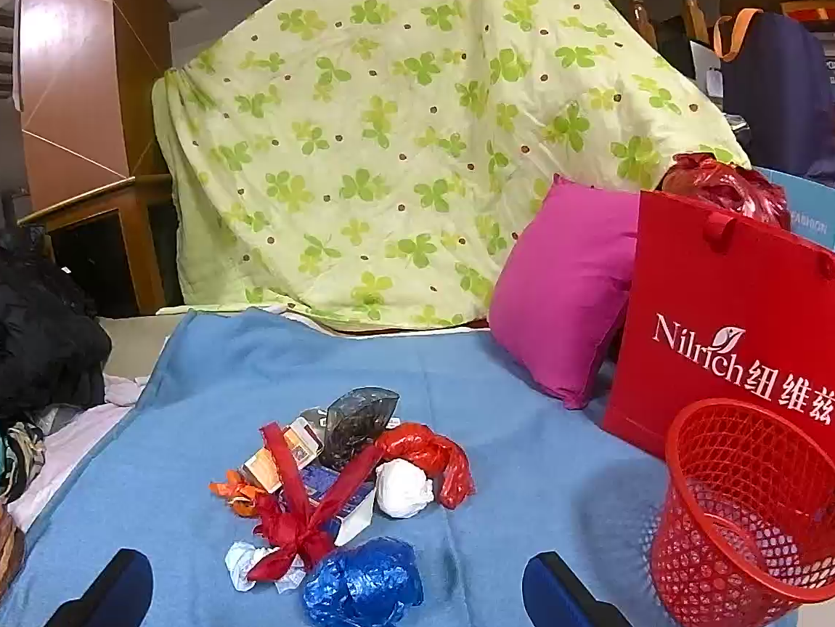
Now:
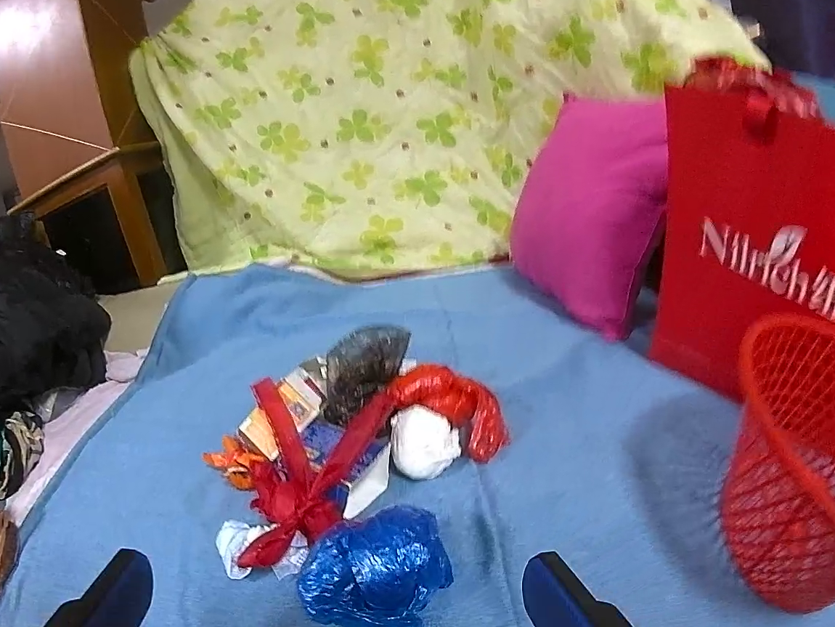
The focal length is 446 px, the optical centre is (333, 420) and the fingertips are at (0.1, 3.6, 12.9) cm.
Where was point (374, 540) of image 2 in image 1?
[365, 563]
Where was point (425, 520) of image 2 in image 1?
[405, 550]
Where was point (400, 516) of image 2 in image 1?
[385, 546]
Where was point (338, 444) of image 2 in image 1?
[333, 485]
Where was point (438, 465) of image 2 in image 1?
[414, 507]
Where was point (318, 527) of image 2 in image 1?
[315, 552]
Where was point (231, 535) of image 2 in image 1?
[240, 554]
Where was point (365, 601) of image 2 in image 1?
[355, 611]
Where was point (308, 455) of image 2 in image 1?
[307, 492]
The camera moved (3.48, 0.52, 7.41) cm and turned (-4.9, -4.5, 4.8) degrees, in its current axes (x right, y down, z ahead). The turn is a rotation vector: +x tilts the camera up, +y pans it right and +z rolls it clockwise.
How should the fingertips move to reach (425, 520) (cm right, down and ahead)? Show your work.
Match in image 1: (405, 550)
Lens distortion: small
With the camera's turn undone = (405, 550) rotated by (4.9, 4.5, -4.8) degrees = (449, 503)
Disparity in x = 449 - 425 = 24 px
Pixels from centre = 449 - 333 = 116 px
Depth = (focal length * move right - pixels from centre * move ahead) / disparity = (446 * 3.48 - 116 * 7.41) / 24 = (1552.08 - 859.56) / 24 = 692.52 / 24 = 28.9 cm
Right of the camera ~ 6.1 cm
Down from the camera ~ 6.7 cm
From the fingertips = (right, down, depth) - fingertips = (6.1, 6.7, 28.9) - (0.1, 3.6, 12.9) = (6.0, 3.1, 16.0) cm
If I closed now, would that point be between the fingertips? no
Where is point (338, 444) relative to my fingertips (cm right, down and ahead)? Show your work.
Match in image 1: (333, 485)
Lens distortion: small
With the camera's turn undone = (333, 485) rotated by (4.9, 4.5, -4.8) degrees = (372, 445)
Disparity in x = 372 - 338 = 34 px
Pixels from centre = 372 - 333 = 39 px
Depth = (focal length * move right - pixels from centre * move ahead) / disparity = (446 * 3.48 - 39 * 7.41) / 34 = (1552.08 - 288.99) / 34 = 1263.09 / 34 = 37.1 cm
Right of the camera = (x - centre x) * depth / focal length = (338 - 333) * 37.1 / 446 = 0.4 cm
Down from the camera = (y - centre y) * depth / focal length = (444 - 420) * 37.1 / 446 = 2.0 cm
From the fingertips = (right, down, depth) - fingertips = (0.4, 2.0, 37.1) - (0.1, 3.6, 12.9) = (0.3, -1.6, 24.2) cm
If I closed now, would that point be between the fingertips? no
